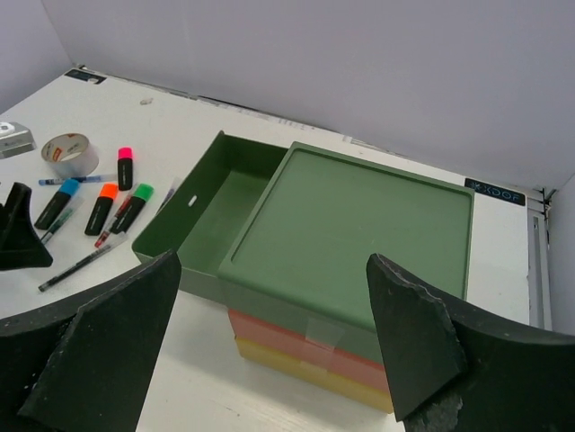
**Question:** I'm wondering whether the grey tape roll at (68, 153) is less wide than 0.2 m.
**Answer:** Yes

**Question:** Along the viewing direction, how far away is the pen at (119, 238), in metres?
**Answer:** 0.575

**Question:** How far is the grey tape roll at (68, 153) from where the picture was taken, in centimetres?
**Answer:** 65.1

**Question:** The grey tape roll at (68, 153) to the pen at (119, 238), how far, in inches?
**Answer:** 8.6

